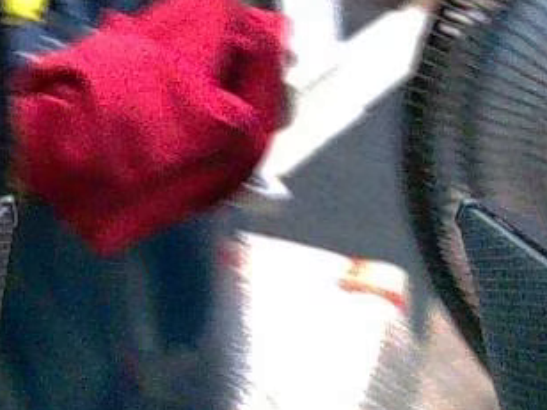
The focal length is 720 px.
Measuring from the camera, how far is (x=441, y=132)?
0.431 m

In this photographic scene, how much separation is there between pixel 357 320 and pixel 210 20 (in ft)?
1.245

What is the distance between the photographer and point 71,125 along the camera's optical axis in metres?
0.311

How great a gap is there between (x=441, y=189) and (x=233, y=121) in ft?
0.534

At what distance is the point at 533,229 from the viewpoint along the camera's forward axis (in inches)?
3.99

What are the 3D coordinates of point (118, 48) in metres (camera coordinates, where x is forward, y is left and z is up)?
(0.340, 0.076, 0.076)

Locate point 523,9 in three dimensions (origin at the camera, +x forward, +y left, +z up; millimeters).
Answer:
(402, -133, 106)

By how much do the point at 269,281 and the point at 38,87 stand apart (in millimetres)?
404

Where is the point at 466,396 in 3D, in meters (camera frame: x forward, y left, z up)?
(0.745, -0.179, -0.180)

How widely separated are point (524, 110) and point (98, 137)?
0.241 metres

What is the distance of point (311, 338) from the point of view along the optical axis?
2.147ft

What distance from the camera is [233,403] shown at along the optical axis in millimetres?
558

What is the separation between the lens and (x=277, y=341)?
2.136 ft

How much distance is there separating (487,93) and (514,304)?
33.9 cm

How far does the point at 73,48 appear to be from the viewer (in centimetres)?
34.0

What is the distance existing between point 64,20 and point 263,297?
13.41 inches

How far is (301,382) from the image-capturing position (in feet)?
2.036

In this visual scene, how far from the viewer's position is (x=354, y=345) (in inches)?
25.65
